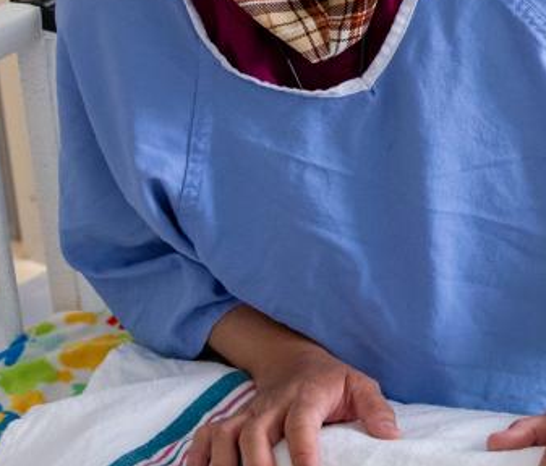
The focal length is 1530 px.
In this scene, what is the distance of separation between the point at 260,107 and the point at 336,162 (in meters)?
0.07

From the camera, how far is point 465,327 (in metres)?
1.21

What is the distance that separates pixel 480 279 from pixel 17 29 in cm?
62

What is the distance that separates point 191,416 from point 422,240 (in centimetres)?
26

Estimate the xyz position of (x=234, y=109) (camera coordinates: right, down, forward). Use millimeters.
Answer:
(-31, -98, 1213)

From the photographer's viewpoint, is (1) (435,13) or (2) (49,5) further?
(2) (49,5)

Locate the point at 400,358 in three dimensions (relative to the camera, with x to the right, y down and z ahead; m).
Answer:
(0.10, 0.10, 1.25)

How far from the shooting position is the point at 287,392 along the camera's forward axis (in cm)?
122

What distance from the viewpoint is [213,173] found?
4.07ft

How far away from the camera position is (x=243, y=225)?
1.24 metres

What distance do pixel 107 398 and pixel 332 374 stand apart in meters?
0.21

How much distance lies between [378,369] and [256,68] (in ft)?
0.90

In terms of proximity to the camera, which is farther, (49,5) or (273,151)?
(49,5)

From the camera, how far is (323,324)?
4.16ft

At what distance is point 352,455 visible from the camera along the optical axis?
1.16 m

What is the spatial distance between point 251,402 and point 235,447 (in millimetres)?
51

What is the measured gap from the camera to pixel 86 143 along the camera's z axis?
1334 millimetres

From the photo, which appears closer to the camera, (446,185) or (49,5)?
(446,185)

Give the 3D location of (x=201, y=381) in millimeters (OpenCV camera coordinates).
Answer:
(-60, 126, 1326)

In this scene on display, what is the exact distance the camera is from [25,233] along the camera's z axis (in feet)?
11.4

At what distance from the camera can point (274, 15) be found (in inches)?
45.9
